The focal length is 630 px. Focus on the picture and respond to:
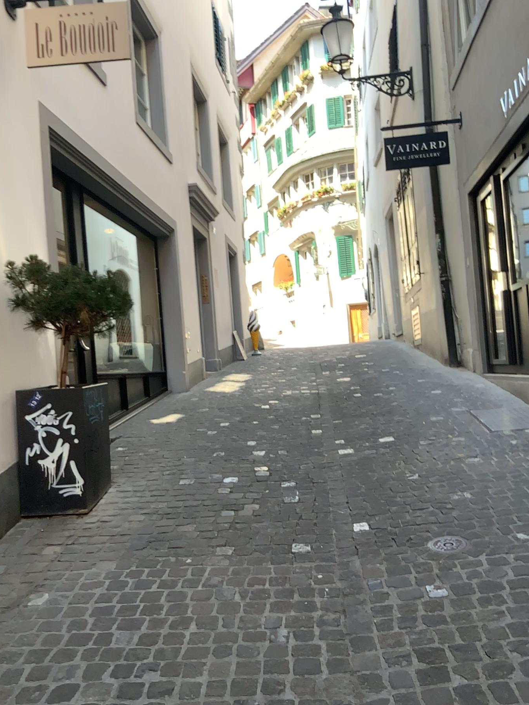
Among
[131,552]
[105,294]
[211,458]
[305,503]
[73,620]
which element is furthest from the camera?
[211,458]

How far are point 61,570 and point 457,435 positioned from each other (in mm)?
2997

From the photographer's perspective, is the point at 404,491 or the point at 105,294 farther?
the point at 105,294

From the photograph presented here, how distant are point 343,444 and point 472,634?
8.83ft

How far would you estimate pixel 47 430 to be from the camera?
12.3 ft

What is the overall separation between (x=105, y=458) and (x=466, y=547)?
7.60 feet

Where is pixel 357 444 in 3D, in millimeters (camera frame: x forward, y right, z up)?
(4814, 714, -704)

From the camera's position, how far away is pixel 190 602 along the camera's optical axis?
258 centimetres

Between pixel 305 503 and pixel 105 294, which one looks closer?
pixel 305 503

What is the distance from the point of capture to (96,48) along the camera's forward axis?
4.22m

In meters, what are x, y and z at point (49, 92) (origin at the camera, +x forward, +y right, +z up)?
(4.70, -1.60, 1.93)

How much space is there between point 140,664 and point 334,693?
0.68 metres

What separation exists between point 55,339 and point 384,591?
9.72 feet

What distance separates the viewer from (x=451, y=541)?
2.93m

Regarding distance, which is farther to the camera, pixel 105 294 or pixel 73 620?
pixel 105 294

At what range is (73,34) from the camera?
13.8 feet

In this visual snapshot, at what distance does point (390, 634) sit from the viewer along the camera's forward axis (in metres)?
2.25

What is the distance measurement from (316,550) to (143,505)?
1.26 m

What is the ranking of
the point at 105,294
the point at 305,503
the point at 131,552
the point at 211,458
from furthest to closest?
1. the point at 211,458
2. the point at 105,294
3. the point at 305,503
4. the point at 131,552

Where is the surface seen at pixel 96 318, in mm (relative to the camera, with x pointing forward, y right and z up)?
(3956, -1051, 214)

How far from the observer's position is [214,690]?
2.00 m

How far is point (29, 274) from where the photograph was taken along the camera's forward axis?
3.72 metres

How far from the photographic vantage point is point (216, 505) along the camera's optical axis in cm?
373
